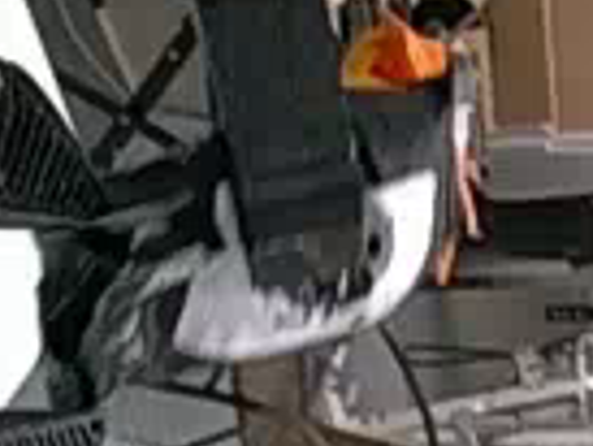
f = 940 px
| distance camera to pixel (460, 326) | 5.0 m |
| pixel (127, 75) distance from lens | 2.4 m |
| pixel (538, 331) distance from lens | 5.0 m |
| pixel (101, 80) observed depth | 2.3 m |
| depth at pixel (2, 352) | 0.6 m |
